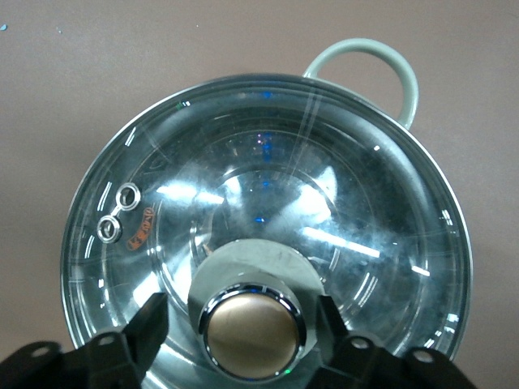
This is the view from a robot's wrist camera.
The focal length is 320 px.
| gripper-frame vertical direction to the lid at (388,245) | up |
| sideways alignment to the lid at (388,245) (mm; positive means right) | +90 |
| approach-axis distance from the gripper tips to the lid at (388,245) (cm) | 3.8 |
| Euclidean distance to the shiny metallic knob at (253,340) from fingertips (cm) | 3.5 |
